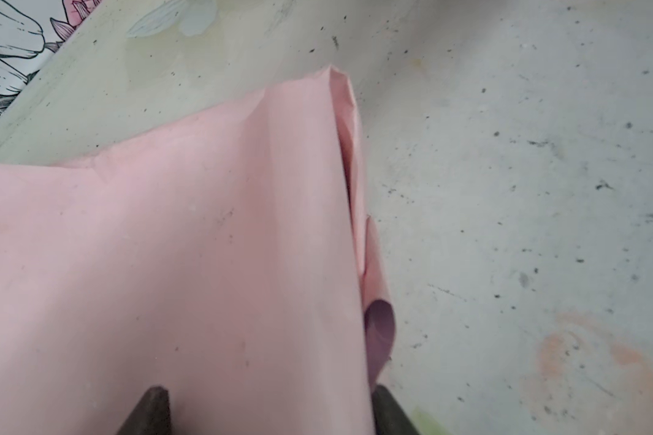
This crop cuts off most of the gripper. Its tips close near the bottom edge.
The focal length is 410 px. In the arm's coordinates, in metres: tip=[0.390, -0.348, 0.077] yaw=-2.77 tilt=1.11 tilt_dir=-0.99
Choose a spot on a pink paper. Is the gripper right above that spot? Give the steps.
Pink paper: at (11, 294)
Going straight down, the gripper lands at: (265, 416)
Offset right in the picture ≈ -0.072 m
Offset up in the picture ≈ 0.031 m
Picture right, in the arm's axes = (cos(yaw), sin(yaw)) = (cos(-2.77), sin(-2.77)) = (-0.932, -0.363)
Picture up, in the arm's axes = (-sin(yaw), cos(yaw)) = (0.363, -0.932)
Move = offset right × picture right + offset up × picture up = -0.072 × (-0.932, -0.363) + 0.031 × (0.363, -0.932) = (0.078, -0.003) m
New position = tip + move = (0.390, -0.348) + (0.078, -0.003) = (0.468, -0.351) m
Distance to move = √(0.078² + (-0.003)²) = 0.078 m
Lined up (within 0.02 m)? 0.078 ≥ 0.02, so no
